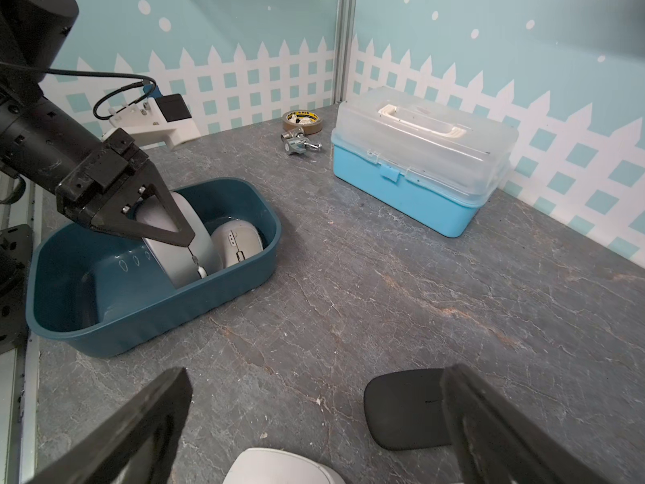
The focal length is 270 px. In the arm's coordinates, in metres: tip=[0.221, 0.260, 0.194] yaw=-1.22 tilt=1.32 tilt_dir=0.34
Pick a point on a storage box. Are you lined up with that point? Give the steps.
Storage box: at (227, 276)
Where the gripper would land if it went straight down: below the picture
Gap right in the picture ≈ -0.088 m
Gap up in the picture ≈ 0.146 m
Picture right, in the arm's axes = (cos(yaw), sin(yaw)) = (cos(-1.22), sin(-1.22)) = (0.344, -0.939)
Picture up, in the arm's axes = (-sin(yaw), cos(yaw)) = (0.939, 0.344)
Move = gap right × picture right + gap up × picture up = -0.088 × (0.344, -0.939) + 0.146 × (0.939, 0.344) = (0.107, 0.133) m
New position = tip + move = (0.221, 0.260) + (0.107, 0.133) = (0.328, 0.393) m
Length of the move = √(0.107² + 0.133²) = 0.171 m
Lined up (within 0.02 m)? 0.171 ≥ 0.02, so no
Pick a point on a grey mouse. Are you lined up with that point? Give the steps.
Grey mouse: at (179, 252)
Where the gripper would land if it went straight down: below the picture
Gap right in the picture ≈ -0.139 m
Gap up in the picture ≈ 0.159 m
Picture right, in the arm's axes = (cos(yaw), sin(yaw)) = (cos(-1.22), sin(-1.22)) = (0.344, -0.939)
Picture up, in the arm's axes = (-sin(yaw), cos(yaw)) = (0.939, 0.344)
Move = gap right × picture right + gap up × picture up = -0.139 × (0.344, -0.939) + 0.159 × (0.939, 0.344) = (0.101, 0.185) m
New position = tip + move = (0.221, 0.260) + (0.101, 0.185) = (0.322, 0.445) m
Length of the move = √(0.101² + 0.185²) = 0.211 m
Lined up (within 0.02 m)? 0.211 ≥ 0.02, so no
